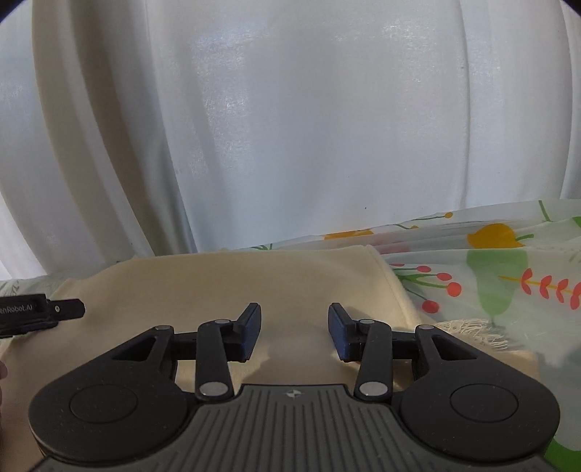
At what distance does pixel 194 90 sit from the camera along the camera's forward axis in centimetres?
21.2

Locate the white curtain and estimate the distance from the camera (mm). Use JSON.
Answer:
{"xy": [291, 127], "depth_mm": 242}

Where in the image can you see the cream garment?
(218, 287)

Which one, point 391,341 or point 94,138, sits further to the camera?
point 94,138

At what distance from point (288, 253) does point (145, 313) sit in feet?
0.374

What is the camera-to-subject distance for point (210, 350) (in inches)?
2.90

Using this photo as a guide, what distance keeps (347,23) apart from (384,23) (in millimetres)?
35

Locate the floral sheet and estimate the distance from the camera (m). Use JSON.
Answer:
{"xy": [490, 276], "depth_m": 0.164}

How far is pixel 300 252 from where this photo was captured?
0.668ft

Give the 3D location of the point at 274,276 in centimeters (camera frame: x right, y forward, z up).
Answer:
(-1.3, 18.3, -2.0)

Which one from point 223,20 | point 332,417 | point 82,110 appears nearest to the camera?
point 332,417

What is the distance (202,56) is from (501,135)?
1.049ft

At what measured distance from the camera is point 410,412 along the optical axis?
0.046 m

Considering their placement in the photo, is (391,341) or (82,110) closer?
(391,341)

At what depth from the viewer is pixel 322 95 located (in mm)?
223

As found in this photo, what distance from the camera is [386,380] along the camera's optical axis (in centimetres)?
5.9

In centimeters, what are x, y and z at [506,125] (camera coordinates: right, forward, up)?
(23.5, 20.9, 13.4)

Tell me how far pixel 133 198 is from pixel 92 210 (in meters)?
0.067

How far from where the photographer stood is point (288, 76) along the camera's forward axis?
0.693 feet

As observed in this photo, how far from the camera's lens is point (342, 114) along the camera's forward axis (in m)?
0.234
